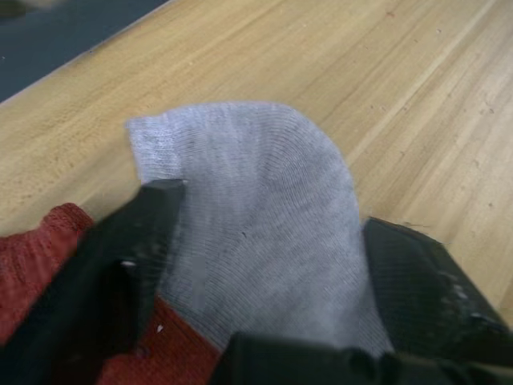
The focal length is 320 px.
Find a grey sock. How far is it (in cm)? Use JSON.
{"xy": [268, 261], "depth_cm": 9.3}
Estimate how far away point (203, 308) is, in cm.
8.7
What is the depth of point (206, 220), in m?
0.098
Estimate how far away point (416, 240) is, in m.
0.080
